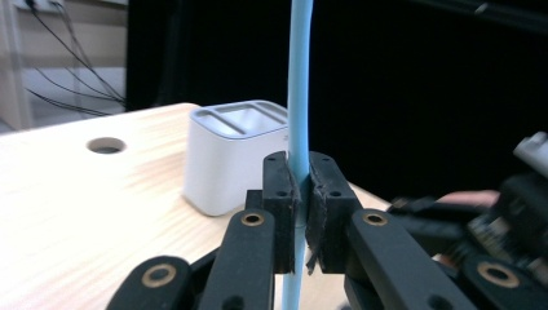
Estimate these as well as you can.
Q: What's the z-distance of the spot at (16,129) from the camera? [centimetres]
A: 139 cm.
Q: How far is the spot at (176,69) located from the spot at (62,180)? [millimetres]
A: 1120 mm.
